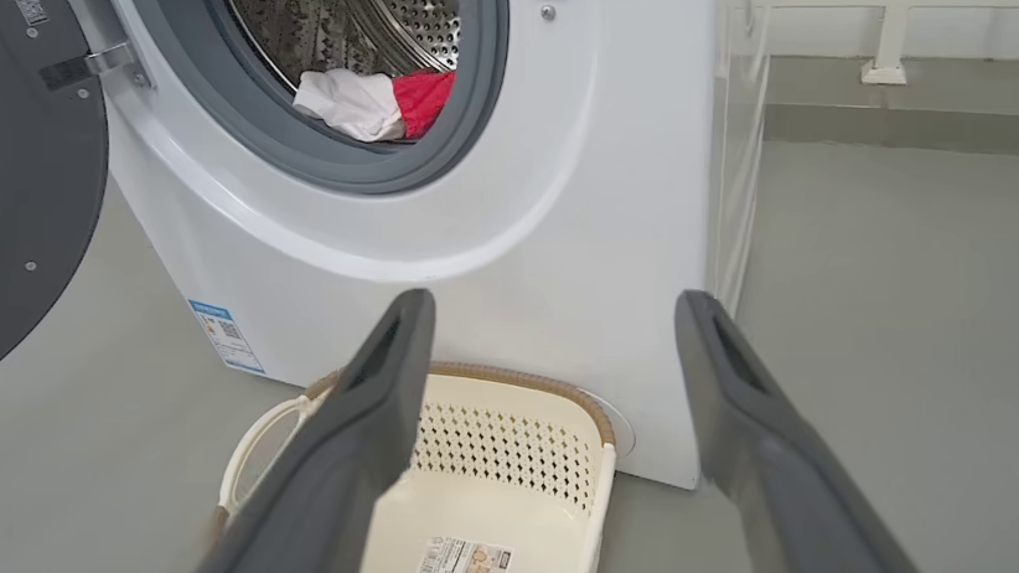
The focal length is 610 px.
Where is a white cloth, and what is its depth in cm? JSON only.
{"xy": [351, 99], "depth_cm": 56.8}
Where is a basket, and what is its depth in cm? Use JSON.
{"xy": [482, 546], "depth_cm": 57.6}
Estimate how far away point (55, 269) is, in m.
0.526
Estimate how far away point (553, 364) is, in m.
0.535
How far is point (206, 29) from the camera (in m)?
0.539
